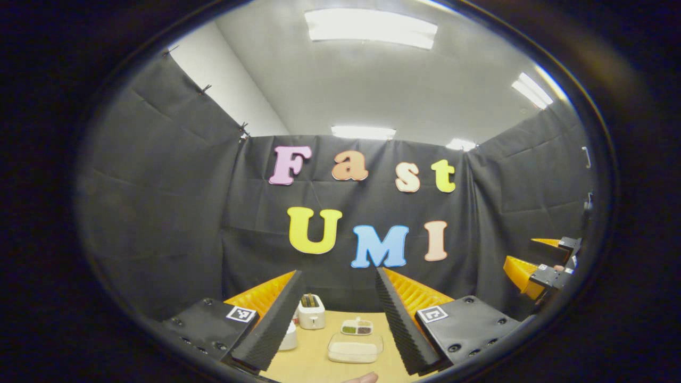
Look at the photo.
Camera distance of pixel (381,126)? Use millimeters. 2954mm
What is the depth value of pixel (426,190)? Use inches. 42.5in
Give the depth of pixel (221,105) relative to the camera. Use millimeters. 1311mm
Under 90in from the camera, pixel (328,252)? yes
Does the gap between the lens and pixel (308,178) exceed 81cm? yes
